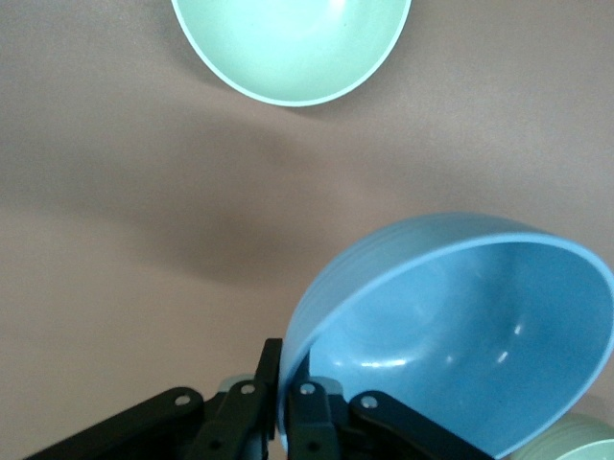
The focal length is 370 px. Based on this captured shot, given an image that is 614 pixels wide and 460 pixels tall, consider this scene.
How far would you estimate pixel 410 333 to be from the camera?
197 mm

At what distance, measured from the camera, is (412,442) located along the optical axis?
3.65 inches

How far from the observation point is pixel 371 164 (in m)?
0.301

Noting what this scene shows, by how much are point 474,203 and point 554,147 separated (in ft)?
0.262

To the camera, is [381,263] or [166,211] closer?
[381,263]

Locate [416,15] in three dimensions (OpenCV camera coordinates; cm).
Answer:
(7.6, -15.6, 26.3)

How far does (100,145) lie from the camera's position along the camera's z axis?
0.899 ft

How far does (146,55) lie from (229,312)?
217mm

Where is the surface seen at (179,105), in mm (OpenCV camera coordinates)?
(-95, -94, 270)

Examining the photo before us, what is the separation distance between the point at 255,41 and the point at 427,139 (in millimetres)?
150

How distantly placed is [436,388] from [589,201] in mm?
259

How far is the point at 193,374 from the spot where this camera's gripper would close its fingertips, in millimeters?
236

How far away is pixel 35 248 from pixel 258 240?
0.179 m

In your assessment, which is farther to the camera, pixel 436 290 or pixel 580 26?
pixel 580 26

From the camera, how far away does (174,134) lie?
0.277 metres

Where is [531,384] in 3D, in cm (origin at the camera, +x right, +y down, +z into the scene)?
(10.5, 7.2, 17.5)

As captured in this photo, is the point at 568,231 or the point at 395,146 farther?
the point at 568,231

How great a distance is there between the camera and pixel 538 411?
0.170 metres

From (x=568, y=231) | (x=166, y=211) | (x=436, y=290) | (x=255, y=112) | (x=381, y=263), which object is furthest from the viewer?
(x=568, y=231)

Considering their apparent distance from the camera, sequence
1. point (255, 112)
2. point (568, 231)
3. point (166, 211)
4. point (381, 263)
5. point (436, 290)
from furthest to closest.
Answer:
point (568, 231) → point (166, 211) → point (255, 112) → point (436, 290) → point (381, 263)

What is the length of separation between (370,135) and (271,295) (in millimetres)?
164

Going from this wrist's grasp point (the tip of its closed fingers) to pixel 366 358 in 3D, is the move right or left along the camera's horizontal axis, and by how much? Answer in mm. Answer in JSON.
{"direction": "right", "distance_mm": 40}

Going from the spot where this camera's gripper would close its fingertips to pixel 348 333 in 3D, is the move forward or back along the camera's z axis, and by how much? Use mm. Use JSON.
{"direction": "forward", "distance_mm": 24}

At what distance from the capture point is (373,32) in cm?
23.2

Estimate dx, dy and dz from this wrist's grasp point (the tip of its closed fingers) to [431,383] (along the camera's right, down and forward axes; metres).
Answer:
(0.074, 0.017, 0.031)

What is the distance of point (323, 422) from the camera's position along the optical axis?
0.096 m

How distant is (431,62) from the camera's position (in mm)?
276
